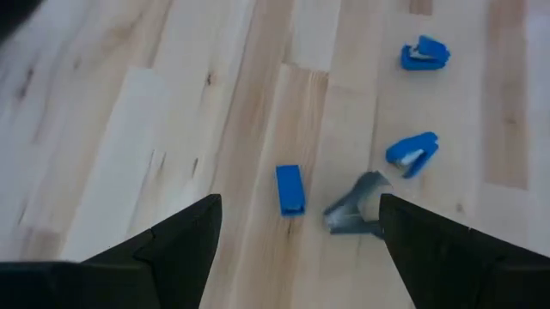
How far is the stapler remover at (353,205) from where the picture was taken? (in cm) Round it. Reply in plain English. That's 20cm.
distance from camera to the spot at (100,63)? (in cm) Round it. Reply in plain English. The depth is 24cm.
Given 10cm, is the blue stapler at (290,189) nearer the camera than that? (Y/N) N
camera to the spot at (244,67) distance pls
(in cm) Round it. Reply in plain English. Its depth is about 25cm.
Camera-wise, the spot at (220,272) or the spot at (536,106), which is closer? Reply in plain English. The spot at (220,272) is nearer the lens.
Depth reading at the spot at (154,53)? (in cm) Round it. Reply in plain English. Looks like 25cm.
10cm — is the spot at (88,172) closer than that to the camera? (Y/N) N
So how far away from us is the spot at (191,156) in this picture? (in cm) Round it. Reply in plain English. Close to 23cm.
